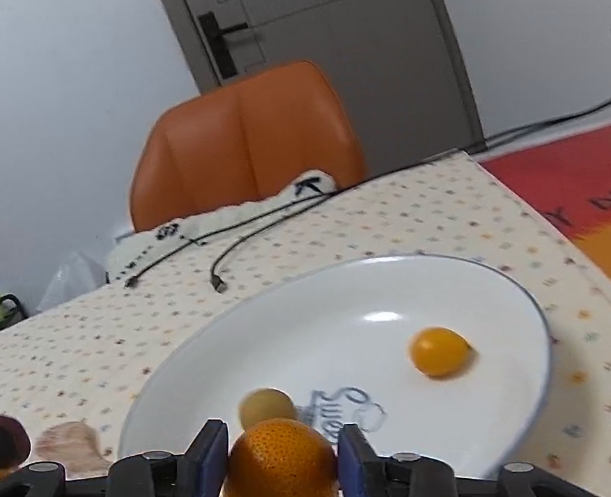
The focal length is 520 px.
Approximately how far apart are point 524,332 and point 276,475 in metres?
0.141

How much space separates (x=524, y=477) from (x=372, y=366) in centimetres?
18.9

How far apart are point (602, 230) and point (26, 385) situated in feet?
1.638

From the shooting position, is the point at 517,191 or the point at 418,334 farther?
the point at 517,191

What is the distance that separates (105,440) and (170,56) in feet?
5.130

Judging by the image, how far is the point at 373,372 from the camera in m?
0.265

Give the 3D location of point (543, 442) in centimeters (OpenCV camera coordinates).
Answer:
(10.0, 7.8, 19.0)

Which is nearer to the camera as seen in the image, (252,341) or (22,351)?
(252,341)

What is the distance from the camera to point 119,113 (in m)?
1.671

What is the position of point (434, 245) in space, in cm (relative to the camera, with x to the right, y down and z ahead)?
(9.8, -0.3, 39.0)

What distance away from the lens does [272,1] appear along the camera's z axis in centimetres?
157.4

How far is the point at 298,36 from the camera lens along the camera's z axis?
63.84 inches

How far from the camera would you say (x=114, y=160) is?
1725 millimetres

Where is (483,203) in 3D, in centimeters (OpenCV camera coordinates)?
(15.3, -4.1, 43.0)

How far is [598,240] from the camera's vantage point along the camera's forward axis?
31.8 centimetres

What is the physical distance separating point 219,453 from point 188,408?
161mm

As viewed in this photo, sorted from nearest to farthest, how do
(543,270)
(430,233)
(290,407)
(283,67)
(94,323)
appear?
(290,407)
(543,270)
(430,233)
(94,323)
(283,67)

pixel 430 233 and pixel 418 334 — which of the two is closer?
pixel 418 334

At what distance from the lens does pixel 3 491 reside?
0.071 m

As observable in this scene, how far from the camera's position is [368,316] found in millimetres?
298

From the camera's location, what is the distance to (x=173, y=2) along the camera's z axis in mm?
1547

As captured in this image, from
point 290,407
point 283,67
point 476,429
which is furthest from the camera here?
point 283,67

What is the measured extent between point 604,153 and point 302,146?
21.12 inches
